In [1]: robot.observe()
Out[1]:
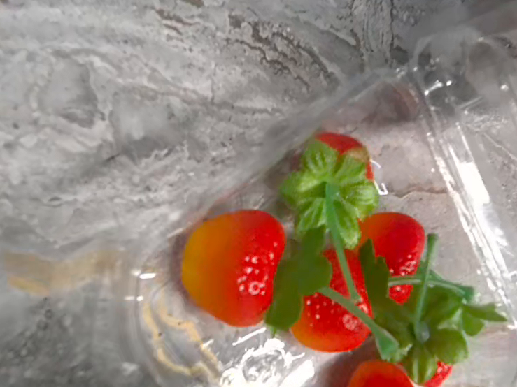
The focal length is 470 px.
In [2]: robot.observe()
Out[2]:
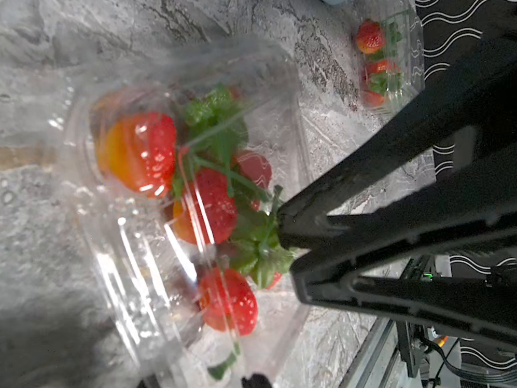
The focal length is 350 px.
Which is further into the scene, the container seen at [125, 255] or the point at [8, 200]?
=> container seen at [125, 255]
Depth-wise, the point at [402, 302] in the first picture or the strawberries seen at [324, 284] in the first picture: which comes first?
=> strawberries seen at [324, 284] in the first picture
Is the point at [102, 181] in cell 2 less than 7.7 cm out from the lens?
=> no
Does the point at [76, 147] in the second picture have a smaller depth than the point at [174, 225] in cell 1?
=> yes
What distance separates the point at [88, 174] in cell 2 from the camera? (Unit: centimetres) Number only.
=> 9.9
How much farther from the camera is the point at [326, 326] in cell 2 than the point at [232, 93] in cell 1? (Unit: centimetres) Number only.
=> 10.0
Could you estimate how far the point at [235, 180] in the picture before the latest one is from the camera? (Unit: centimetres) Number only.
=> 13.1
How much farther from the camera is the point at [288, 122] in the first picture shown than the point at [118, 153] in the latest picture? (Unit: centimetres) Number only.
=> 4.3
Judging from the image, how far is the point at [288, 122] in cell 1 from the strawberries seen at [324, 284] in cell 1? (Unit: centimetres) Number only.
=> 5.2
